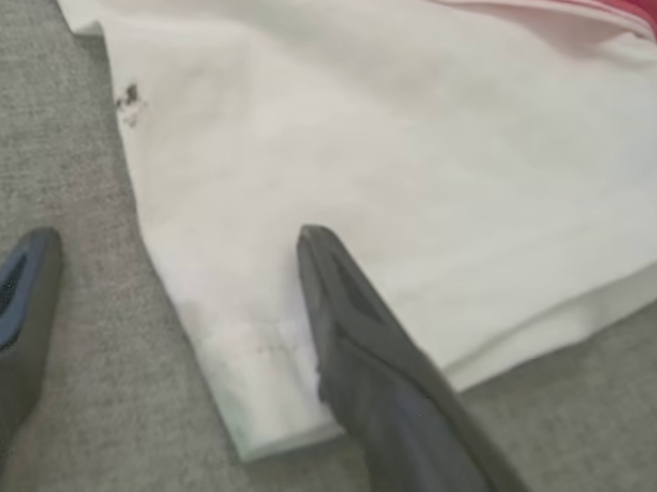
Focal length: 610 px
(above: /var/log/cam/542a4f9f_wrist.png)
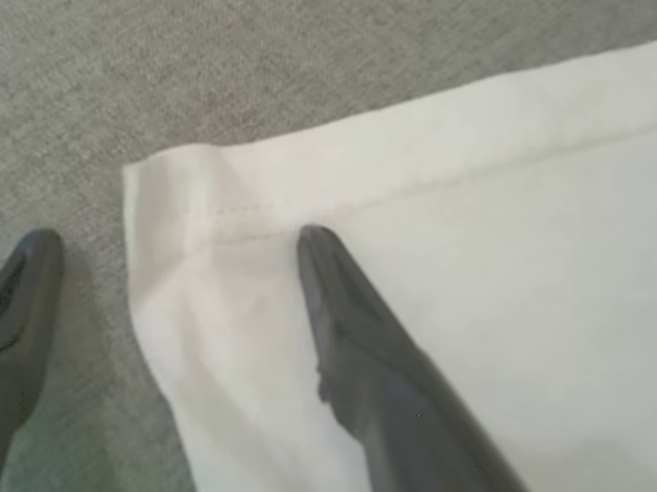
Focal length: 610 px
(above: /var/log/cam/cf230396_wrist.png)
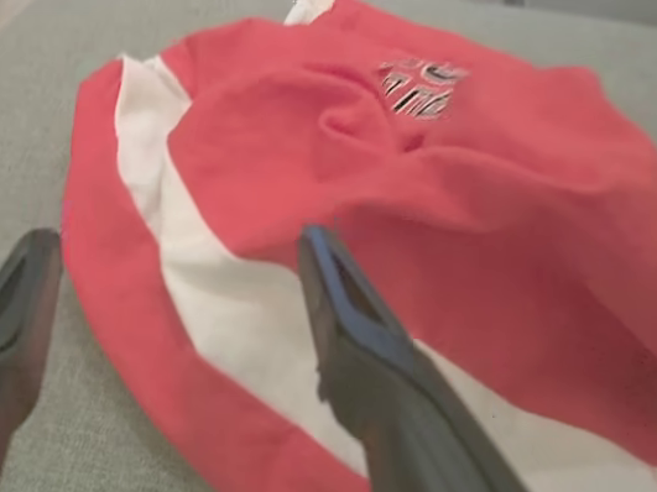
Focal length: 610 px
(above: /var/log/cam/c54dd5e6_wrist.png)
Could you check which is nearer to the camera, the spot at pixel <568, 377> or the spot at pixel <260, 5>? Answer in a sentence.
In the comparison between the spot at pixel <568, 377> and the spot at pixel <260, 5>, the closer to the camera is the spot at pixel <568, 377>.
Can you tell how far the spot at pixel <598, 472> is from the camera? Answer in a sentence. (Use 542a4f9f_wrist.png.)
The spot at pixel <598, 472> has a depth from the camera of 12.1 centimetres.
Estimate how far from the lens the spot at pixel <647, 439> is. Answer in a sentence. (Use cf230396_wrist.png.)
The spot at pixel <647, 439> is at a depth of 11.2 centimetres.
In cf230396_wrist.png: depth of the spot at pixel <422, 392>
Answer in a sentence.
The distance from the camera to the spot at pixel <422, 392> is 7.8 centimetres.
